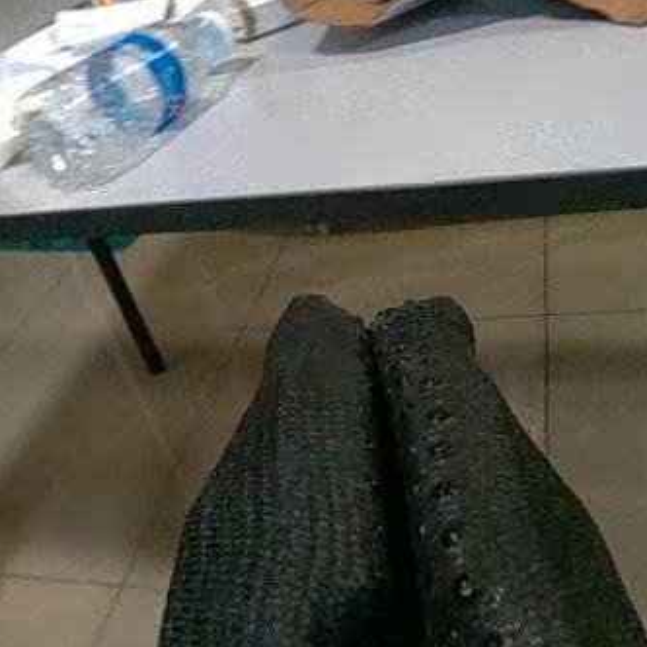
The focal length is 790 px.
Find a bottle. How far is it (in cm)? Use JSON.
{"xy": [100, 115], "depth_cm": 39.3}
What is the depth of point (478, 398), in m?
0.07
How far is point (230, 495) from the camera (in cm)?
6.4
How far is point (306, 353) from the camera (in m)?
0.08
